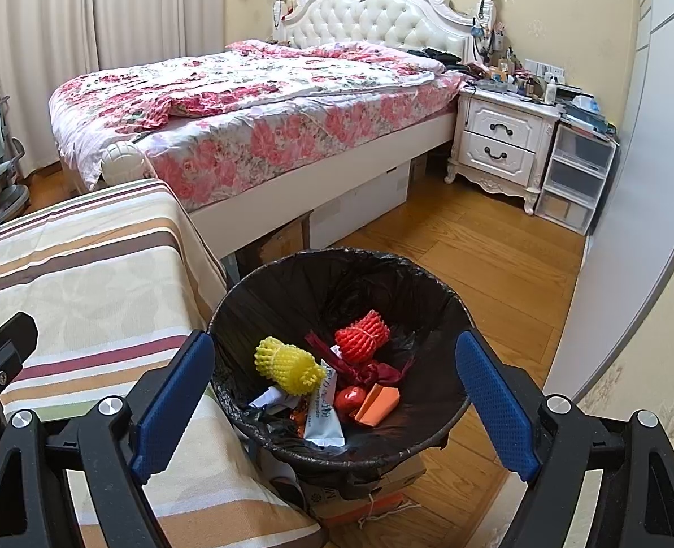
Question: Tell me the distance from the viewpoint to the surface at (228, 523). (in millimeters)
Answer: 144 millimeters

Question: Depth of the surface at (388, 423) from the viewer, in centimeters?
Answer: 32.8 centimeters

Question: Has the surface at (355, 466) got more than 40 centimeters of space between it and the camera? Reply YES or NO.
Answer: NO

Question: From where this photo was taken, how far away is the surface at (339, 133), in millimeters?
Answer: 1038 millimeters

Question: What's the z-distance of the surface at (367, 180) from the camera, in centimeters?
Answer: 129.8 centimeters

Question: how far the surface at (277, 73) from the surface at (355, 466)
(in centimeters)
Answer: 125.2 centimeters

